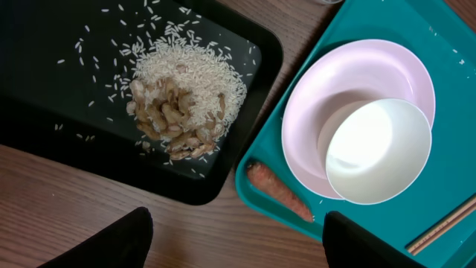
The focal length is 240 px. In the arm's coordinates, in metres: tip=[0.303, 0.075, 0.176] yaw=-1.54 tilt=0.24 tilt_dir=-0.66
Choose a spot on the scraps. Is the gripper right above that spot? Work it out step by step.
Scraps: pixel (182, 100)
Going straight down, the gripper lands at: (213, 124)
Error right in the picture ≈ -0.029 m
Error up in the picture ≈ 0.026 m
Picture right, in the arm's axes = (cos(yaw), sin(yaw)) = (cos(-1.54), sin(-1.54)) = (0.031, -1.000)
Picture up, in the arm's axes = (-sin(yaw), cos(yaw)) = (1.000, 0.031)
Move = error right × picture right + error up × picture up = -0.029 × (0.031, -1.000) + 0.026 × (1.000, 0.031) = (0.025, 0.030) m
Target = tip + move = (0.303, 0.075) + (0.025, 0.030) = (0.328, 0.105) m
Length of the move = √(0.025² + 0.030²) = 0.039 m
Lined up (within 0.02 m)? 0.039 ≥ 0.02, so no
